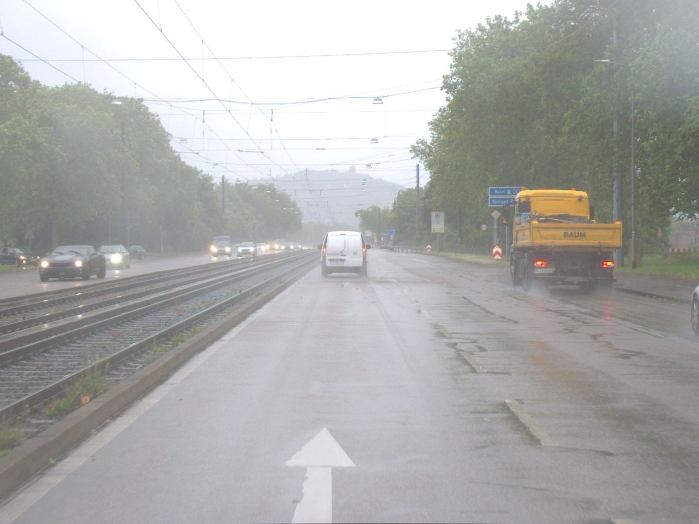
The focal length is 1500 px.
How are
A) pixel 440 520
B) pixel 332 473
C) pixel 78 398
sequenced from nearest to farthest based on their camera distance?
pixel 440 520
pixel 332 473
pixel 78 398

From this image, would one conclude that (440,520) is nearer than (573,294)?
Yes

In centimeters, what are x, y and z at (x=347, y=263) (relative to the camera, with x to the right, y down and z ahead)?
(-8, 7, 5606)

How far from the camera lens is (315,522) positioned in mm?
8005

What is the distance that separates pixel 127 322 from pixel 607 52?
5221 centimetres

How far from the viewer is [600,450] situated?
10.7m

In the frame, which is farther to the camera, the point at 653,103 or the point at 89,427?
the point at 653,103

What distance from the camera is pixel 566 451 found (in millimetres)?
10756

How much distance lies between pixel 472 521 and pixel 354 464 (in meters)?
2.20

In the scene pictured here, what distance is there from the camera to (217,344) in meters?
20.0

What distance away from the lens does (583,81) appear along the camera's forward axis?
76.3m

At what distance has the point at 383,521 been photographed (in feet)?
26.5

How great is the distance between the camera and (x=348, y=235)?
184 ft

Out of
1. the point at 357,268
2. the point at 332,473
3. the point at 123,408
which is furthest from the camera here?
the point at 357,268

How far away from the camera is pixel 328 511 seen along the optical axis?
8.35m

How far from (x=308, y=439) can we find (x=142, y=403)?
2737 mm

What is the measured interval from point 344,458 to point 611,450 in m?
1.95

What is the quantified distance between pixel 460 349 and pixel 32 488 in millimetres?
11067

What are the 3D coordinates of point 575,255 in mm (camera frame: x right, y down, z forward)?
(6196, -188, 41018)

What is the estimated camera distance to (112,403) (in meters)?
12.3

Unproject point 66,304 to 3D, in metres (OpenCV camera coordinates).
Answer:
(-6.98, 1.03, 37.00)

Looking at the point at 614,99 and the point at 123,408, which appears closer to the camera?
the point at 123,408

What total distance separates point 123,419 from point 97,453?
199 centimetres
